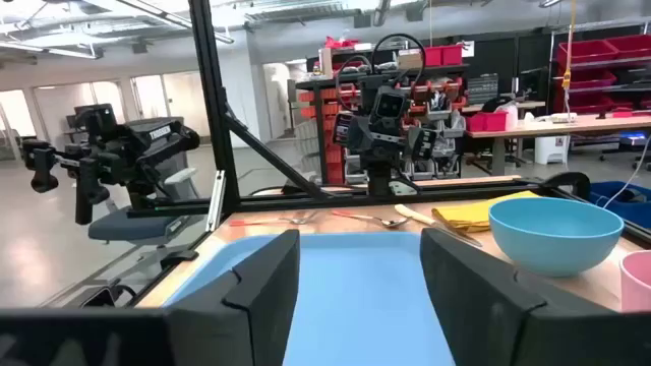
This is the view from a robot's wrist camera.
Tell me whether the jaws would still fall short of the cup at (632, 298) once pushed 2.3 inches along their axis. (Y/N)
Y.
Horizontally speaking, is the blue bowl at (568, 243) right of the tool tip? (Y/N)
Y.
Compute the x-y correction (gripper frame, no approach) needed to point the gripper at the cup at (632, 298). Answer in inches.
right 8.6, down 4.4
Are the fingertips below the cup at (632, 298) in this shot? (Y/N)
N.
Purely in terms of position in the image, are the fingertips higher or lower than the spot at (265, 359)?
Higher.
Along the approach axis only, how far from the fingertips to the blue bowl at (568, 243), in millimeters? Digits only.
226
